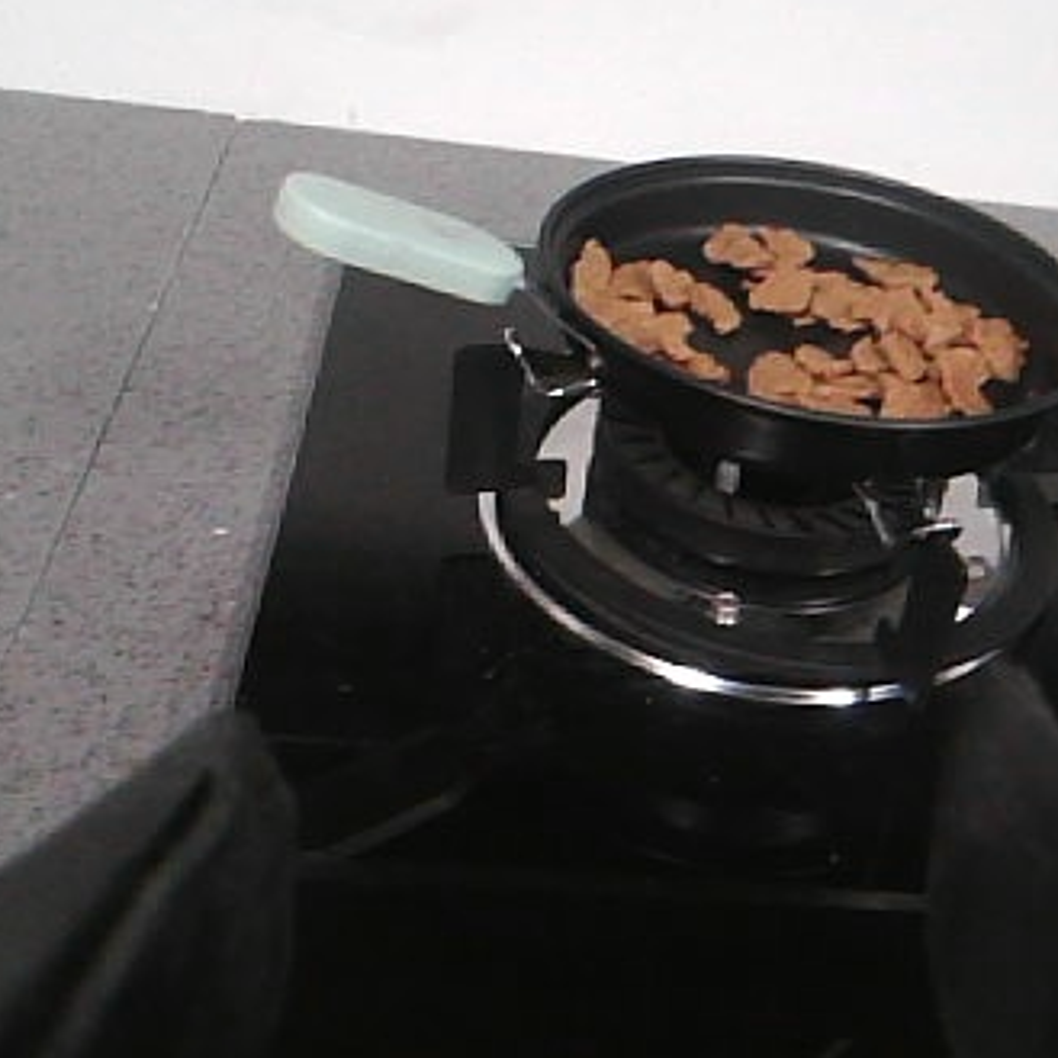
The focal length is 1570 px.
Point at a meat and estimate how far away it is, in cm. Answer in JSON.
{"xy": [805, 319], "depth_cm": 47.8}
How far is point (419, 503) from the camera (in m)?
0.49
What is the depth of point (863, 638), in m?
0.44
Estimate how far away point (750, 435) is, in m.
0.39
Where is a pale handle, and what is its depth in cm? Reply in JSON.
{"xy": [397, 239], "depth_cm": 37.8}
